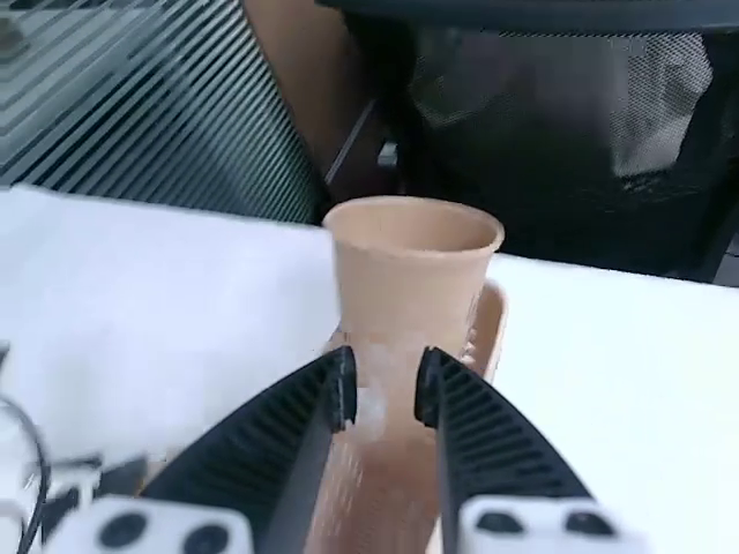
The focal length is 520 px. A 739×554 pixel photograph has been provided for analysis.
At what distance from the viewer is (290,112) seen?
3.662 feet

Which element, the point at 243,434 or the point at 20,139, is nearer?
the point at 243,434

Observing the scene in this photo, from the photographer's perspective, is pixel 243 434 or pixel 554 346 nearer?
pixel 243 434

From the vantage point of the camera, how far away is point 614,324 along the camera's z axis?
0.397 m

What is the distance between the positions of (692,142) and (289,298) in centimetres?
45.8

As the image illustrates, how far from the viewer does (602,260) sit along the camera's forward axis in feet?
2.348

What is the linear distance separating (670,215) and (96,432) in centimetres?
65.6

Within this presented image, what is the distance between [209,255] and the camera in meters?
0.510

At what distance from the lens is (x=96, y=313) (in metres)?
0.487

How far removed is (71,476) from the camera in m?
0.387

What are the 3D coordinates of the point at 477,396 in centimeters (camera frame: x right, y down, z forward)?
(2.1, 2.6, 11.4)

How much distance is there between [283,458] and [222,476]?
11mm

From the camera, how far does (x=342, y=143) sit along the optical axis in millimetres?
1299

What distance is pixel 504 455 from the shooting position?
9.4 cm

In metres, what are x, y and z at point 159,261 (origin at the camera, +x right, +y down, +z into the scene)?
(-0.217, -0.016, 0.516)

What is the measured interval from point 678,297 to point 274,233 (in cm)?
35.8

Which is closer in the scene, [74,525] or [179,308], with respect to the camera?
[74,525]

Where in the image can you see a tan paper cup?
[410, 272]

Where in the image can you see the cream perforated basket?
(486,329)
